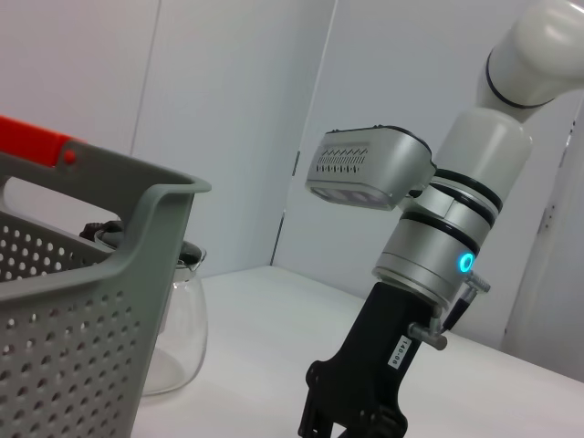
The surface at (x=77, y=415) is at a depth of 25.9 centimeters.
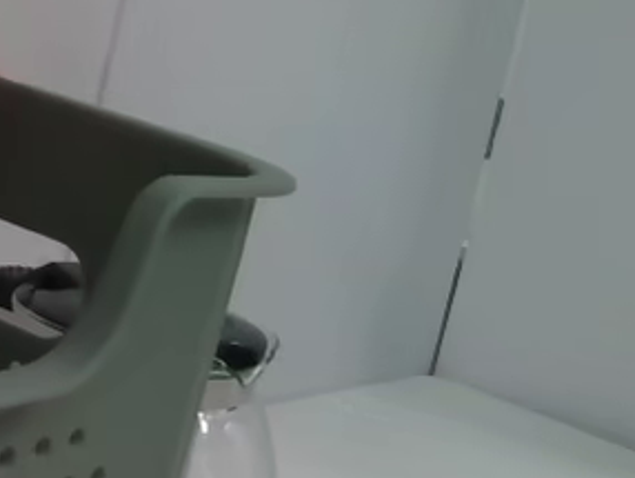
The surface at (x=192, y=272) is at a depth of 29.1 centimeters.
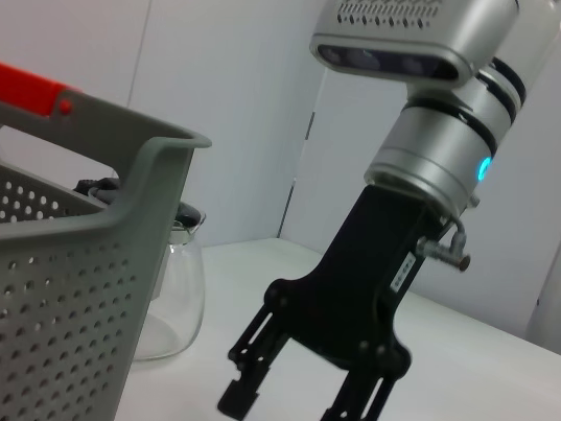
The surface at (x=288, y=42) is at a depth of 87.2 centimeters.
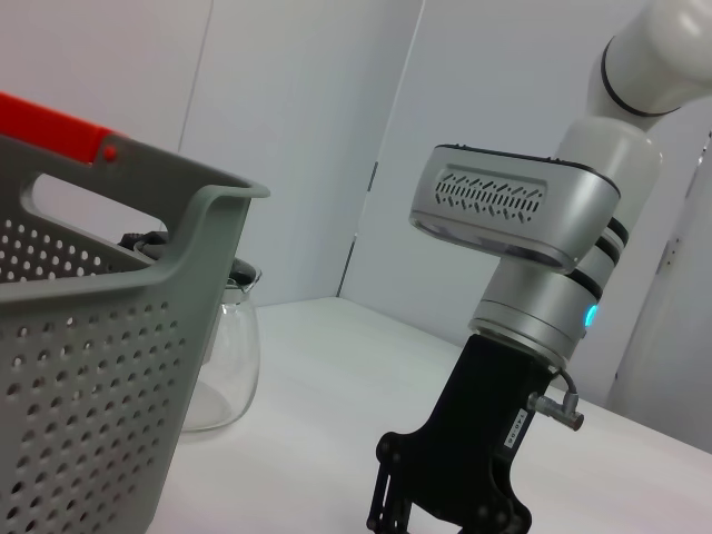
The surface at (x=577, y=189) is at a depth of 31.6 centimeters.
